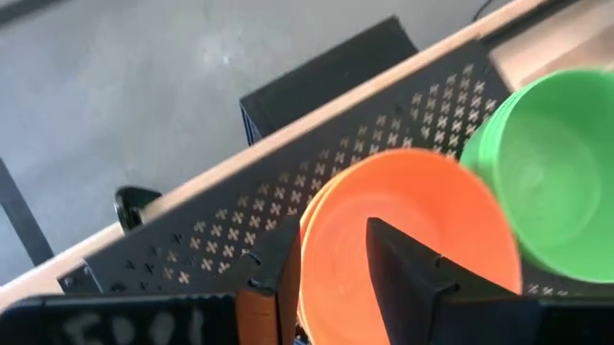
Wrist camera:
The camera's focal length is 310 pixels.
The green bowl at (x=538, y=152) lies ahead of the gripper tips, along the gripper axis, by 0.116 m.
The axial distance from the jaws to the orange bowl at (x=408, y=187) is 0.066 m.
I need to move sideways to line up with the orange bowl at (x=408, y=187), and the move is 0.045 m to the right.
